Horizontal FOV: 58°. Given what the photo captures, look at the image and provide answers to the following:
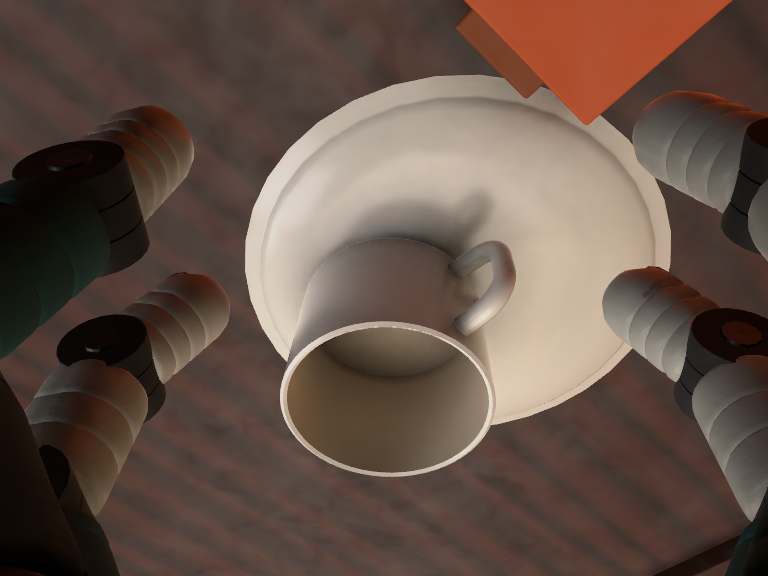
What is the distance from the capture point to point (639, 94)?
13.95 inches

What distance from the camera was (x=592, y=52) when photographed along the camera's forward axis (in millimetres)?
315

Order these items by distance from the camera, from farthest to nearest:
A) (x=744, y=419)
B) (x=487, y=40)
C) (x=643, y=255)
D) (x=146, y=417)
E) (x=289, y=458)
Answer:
(x=289, y=458) > (x=643, y=255) > (x=487, y=40) > (x=146, y=417) > (x=744, y=419)

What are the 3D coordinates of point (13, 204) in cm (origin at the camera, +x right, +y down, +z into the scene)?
(-4.9, -1.1, 9.2)

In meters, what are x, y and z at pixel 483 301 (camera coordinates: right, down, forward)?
(0.047, 0.006, 0.326)

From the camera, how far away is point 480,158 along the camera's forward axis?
1.191 ft

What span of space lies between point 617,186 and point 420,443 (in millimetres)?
180

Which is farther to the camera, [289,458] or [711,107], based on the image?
[289,458]

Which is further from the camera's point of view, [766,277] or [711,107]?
[766,277]

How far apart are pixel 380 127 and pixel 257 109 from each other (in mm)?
67

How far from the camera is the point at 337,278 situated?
1.193 ft

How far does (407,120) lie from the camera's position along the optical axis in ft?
1.171

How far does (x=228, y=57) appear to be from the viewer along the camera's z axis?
35.1 cm

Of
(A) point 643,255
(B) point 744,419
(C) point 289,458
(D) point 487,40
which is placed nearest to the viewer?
(B) point 744,419

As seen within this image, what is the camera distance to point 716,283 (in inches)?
16.54

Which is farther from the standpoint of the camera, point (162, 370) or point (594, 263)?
point (594, 263)

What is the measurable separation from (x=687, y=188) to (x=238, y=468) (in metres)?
0.479

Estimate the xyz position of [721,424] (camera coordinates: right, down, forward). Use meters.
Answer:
(0.054, 0.022, 0.110)

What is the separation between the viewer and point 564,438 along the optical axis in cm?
50.3

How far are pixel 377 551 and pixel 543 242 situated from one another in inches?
13.37

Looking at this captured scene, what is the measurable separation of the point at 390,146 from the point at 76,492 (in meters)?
0.286

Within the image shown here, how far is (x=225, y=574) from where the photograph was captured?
621 millimetres

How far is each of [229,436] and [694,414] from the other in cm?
43.9
